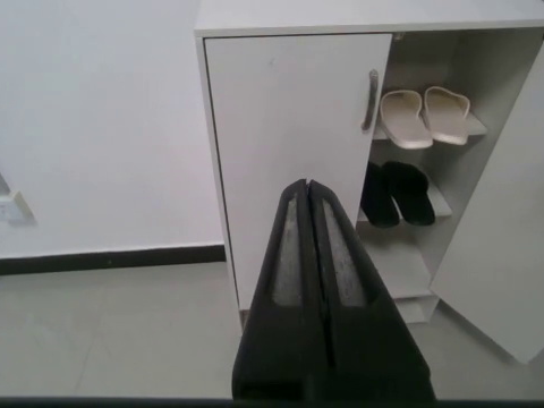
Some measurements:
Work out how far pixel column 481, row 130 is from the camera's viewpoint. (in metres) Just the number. 0.776
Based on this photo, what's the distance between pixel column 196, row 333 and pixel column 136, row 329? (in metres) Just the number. 0.186
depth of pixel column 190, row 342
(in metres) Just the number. 1.101
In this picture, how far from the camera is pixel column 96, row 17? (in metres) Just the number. 0.788
